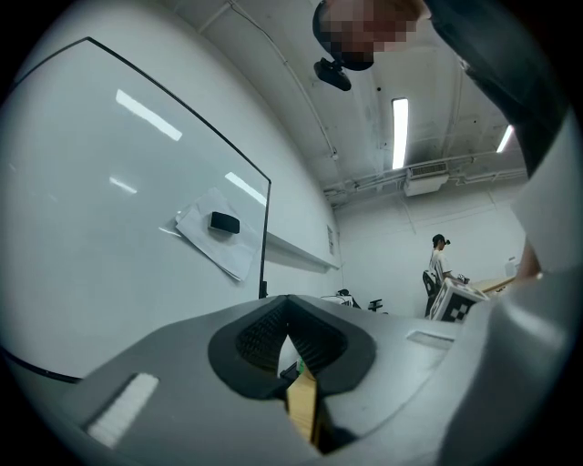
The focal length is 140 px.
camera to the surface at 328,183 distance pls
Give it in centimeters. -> 287.2 cm
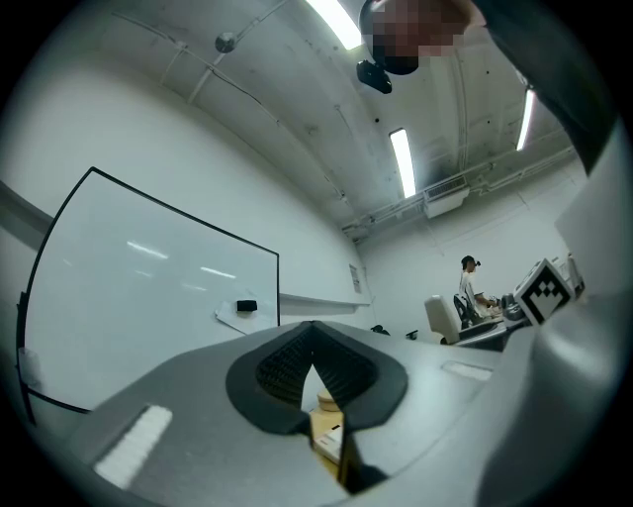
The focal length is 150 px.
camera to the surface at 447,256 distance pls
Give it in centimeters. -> 257.4 cm
